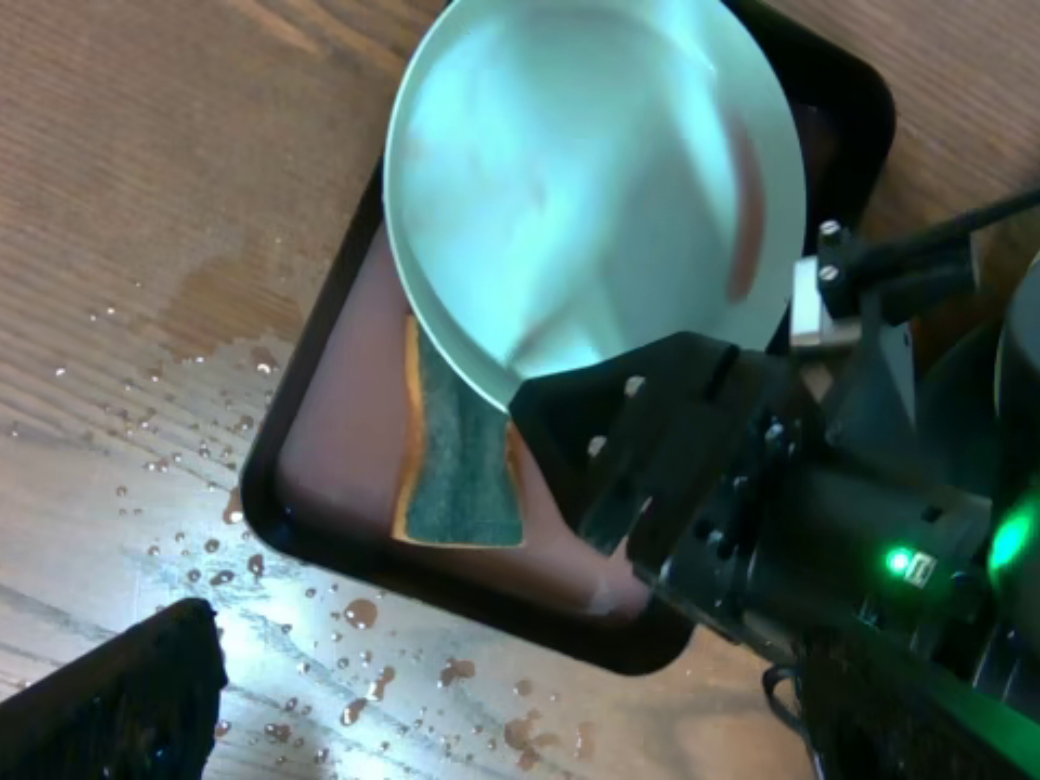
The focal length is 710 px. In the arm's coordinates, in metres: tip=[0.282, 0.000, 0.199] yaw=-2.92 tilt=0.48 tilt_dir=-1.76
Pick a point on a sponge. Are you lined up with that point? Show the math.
Sponge: at (458, 469)
Going straight down, the gripper lands at: (407, 462)
Error right in the image ≈ 0.019 m
Error up in the image ≈ -0.002 m
Image right, in the arm's axes = (cos(yaw), sin(yaw)) = (cos(-2.92), sin(-2.92)) = (-0.976, -0.220)
Image up, in the arm's axes = (-sin(yaw), cos(yaw)) = (0.220, -0.976)
Move = error right × image right + error up × image up = 0.019 × (-0.976, -0.220) + (-0.002) × (0.220, -0.976) = (-0.019, -0.002) m
Target = tip + move = (0.282, 0.000) + (-0.019, -0.002) = (0.263, -0.002) m
Length of the move = √((-0.019)² + (-0.002)²) = 0.019 m
Lined up (within 0.02 m)? 0.019 < 0.02, so yes
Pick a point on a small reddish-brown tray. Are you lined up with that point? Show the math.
Small reddish-brown tray: at (343, 434)
Going straight down, the gripper lands at: (407, 462)
Error right in the image ≈ -0.026 m
Error up in the image ≈ 0.011 m
Image right, in the arm's axes = (cos(yaw), sin(yaw)) = (cos(-2.92), sin(-2.92)) = (-0.976, -0.220)
Image up, in the arm's axes = (-sin(yaw), cos(yaw)) = (0.220, -0.976)
Move = error right × image right + error up × image up = -0.026 × (-0.976, -0.220) + 0.011 × (0.220, -0.976) = (0.028, -0.005) m
Target = tip + move = (0.282, 0.000) + (0.028, -0.005) = (0.310, -0.005) m
Length of the move = √(0.028² + (-0.005)²) = 0.028 m
Lined up (within 0.02 m)? 0.028 ≥ 0.02, so no
